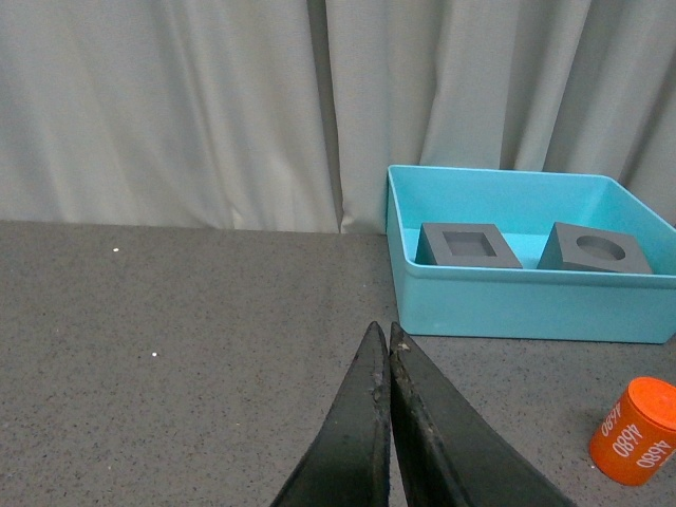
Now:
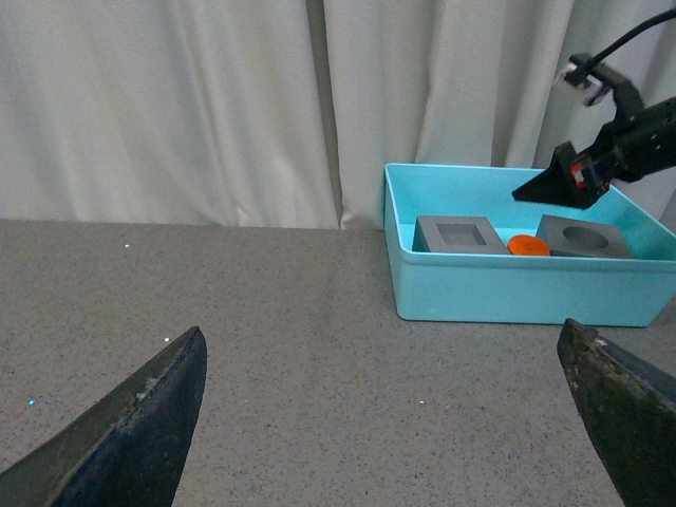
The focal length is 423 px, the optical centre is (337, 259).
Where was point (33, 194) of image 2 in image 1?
[17, 194]
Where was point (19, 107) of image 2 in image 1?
[0, 102]
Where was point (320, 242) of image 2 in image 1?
[319, 247]
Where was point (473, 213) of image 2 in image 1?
[481, 220]
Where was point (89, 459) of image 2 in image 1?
on the gripper
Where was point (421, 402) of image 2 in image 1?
hidden
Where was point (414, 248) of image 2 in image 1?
[418, 258]
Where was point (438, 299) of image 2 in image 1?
[444, 313]
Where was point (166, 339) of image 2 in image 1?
[154, 354]
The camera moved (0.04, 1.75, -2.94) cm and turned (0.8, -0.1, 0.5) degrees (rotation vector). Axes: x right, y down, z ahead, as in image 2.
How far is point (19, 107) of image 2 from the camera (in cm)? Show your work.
Match in image 1: (0, 102)
Lens distortion: small
Corrected for the turn = (0, 102) rotated by (-0.8, 0.1, -0.5) degrees = (2, 112)
Shift in x = 2 − 19 = -17 px
Pixels from centre = 2 − 337 = -335 px
Depth = (focal length × move right − pixels from centre × move ahead) ÷ shift = (423 × 0.04 − (-335) × (-2.94)) ÷ (-17) = (16.92 − 984.9) ÷ (-17) = -967.98 ÷ (-17) = 56.9 cm
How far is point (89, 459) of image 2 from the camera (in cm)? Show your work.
Match in image 1: it moves with the camera, so can't triangulate
Depth ≈ 6.1 cm
